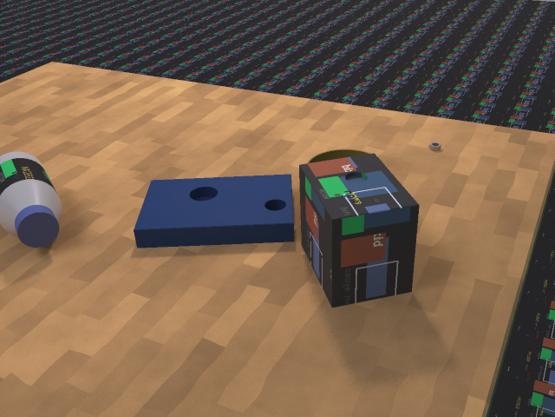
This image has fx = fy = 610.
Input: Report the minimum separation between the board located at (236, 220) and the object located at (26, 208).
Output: ~57 mm
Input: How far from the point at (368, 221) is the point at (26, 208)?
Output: ~260 mm
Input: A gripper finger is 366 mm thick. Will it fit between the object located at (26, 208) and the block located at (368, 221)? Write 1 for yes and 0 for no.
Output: 0
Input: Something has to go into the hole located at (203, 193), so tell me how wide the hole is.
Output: ~24 mm
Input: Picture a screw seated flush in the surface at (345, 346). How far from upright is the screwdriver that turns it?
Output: ~0°
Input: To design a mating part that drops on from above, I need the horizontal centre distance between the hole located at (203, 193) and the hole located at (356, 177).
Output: ~141 mm
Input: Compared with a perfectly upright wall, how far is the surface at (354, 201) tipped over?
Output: ~90°
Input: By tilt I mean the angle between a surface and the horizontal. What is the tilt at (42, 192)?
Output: ~44°
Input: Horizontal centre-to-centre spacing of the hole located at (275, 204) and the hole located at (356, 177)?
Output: ~80 mm
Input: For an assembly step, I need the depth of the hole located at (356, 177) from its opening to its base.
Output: ~3 mm
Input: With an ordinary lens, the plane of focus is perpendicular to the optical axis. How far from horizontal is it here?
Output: ~58°
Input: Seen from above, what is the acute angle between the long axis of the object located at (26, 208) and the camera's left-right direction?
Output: ~61°
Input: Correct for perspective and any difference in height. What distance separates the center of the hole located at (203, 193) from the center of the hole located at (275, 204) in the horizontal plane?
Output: ~64 mm
